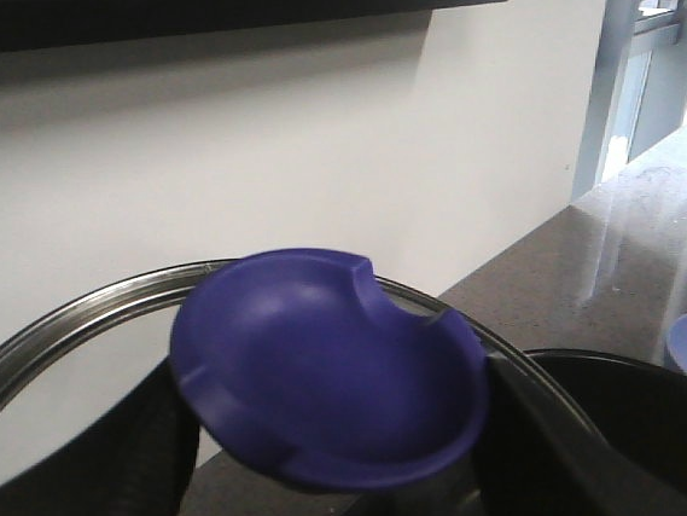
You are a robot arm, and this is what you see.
Which is at less depth: pixel (534, 96) or pixel (39, 58)? pixel (39, 58)
How far does pixel (627, 456) lie from the point of view of this shot? 35.1 centimeters
distance camera pixel (384, 352) 12.2 centimeters
What distance separates pixel (213, 430) from the camera? 9.6 centimeters
Which one's further back, pixel (275, 83) or pixel (315, 332)? pixel (275, 83)
What is the distance between pixel (627, 456) and pixel (384, 352), measured point to point? 29.2 centimeters
